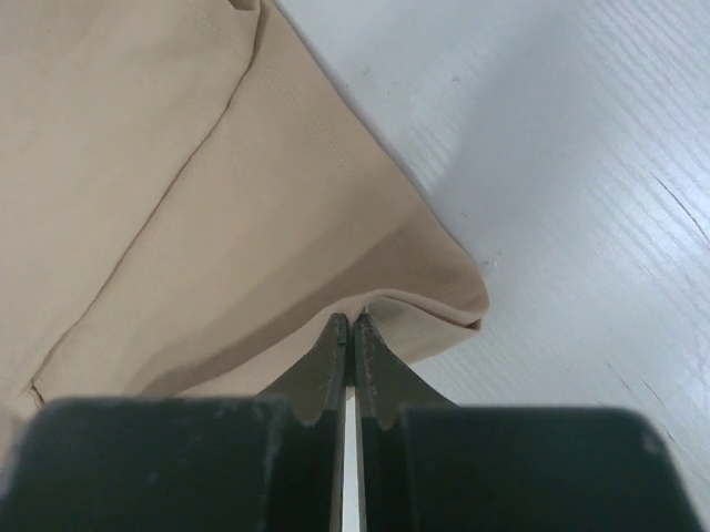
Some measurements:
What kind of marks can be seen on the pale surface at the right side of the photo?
It has faint parallel lines and a few thin dark scratches.
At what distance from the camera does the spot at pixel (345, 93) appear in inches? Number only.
6.9
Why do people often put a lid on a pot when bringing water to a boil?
A lid traps heat, so the water boils faster.
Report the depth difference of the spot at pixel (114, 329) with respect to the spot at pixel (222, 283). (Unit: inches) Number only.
2.3
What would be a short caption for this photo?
Gripper over folded tan fabric
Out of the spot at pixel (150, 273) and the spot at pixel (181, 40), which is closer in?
spot at pixel (181, 40)
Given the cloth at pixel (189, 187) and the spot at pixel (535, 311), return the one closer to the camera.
spot at pixel (535, 311)
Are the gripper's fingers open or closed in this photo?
The gripper looks closed, with its two finger tips nearly together.
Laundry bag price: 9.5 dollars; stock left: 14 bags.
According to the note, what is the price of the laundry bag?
9.5 dollars
